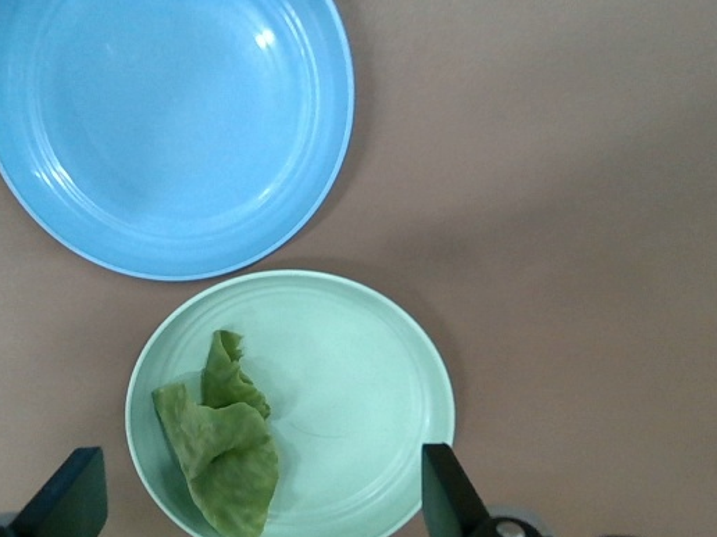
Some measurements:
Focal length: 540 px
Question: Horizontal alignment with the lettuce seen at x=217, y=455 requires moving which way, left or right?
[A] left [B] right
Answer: A

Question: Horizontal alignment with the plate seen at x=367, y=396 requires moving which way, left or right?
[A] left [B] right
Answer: B

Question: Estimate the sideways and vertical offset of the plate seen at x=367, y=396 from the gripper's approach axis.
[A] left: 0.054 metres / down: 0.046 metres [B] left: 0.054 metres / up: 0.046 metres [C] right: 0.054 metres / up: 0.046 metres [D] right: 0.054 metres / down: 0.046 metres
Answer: D

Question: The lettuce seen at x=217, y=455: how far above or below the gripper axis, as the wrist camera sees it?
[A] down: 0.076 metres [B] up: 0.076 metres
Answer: A

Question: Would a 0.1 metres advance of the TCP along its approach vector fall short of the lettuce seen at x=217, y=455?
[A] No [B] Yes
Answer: B

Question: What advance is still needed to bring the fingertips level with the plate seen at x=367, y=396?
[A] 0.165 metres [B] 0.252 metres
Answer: A

